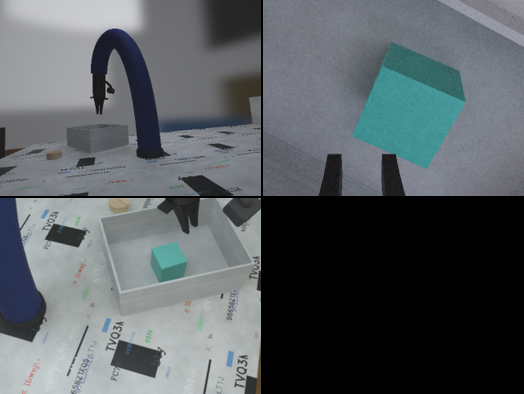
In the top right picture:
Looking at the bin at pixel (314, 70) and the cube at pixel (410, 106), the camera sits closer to the cube.
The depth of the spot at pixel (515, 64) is 26.4 centimetres.
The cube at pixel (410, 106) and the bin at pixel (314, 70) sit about 9.6 centimetres from each other.
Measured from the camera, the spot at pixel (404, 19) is 25.7 centimetres away.
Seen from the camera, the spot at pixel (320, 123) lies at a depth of 30.0 centimetres.
